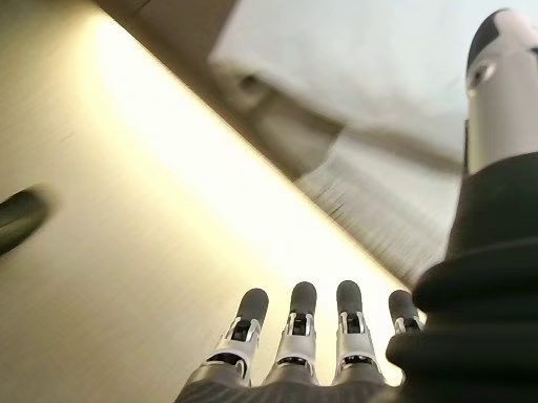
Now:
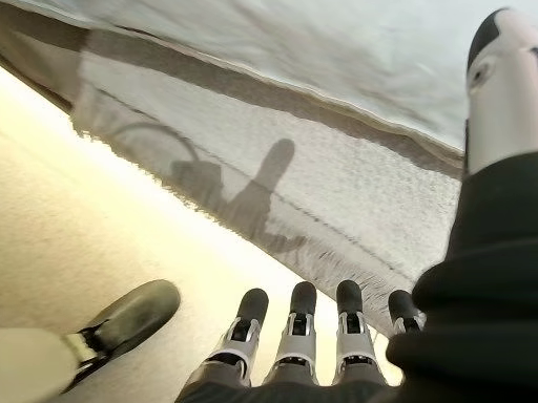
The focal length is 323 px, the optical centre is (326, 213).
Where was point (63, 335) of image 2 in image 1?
hidden
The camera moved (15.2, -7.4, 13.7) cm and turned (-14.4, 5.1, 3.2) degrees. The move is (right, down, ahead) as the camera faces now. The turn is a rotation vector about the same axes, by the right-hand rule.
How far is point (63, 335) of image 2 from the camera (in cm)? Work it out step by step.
Match in image 1: hidden, so can't triangulate
Estimated depth: about 42.5 cm
